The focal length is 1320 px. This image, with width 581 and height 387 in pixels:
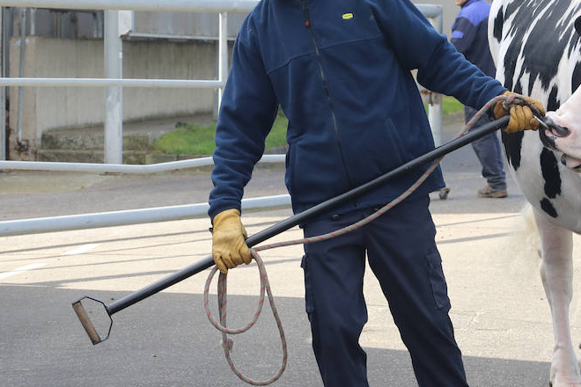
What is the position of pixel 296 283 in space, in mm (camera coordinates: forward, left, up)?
(8576, -36, -582)

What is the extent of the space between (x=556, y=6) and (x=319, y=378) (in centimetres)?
202

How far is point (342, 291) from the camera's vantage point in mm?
4329

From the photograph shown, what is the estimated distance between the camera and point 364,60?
4.33m

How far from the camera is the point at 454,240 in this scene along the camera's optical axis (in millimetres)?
10461

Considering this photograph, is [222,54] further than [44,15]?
No

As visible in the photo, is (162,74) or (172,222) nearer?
(172,222)

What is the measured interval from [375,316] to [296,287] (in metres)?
0.96

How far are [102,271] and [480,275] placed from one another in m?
2.60

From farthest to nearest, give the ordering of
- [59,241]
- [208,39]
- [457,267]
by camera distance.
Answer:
[208,39], [59,241], [457,267]

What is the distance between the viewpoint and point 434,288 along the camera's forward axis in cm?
431

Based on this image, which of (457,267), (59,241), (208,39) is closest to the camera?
(457,267)

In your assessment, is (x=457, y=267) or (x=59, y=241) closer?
(x=457, y=267)

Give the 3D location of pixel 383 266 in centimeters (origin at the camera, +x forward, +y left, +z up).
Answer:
(436, -30, -24)

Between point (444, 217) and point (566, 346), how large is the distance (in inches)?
245

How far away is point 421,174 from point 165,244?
21.2 feet

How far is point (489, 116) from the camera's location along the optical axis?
4.63 m

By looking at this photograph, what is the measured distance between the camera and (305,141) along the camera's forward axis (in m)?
4.37

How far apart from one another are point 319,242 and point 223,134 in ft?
1.71

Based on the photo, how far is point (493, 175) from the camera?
13.0m

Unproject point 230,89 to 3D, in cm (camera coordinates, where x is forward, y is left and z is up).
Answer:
(459, 21, 36)

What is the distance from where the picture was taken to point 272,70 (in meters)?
4.41

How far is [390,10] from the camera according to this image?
4364mm
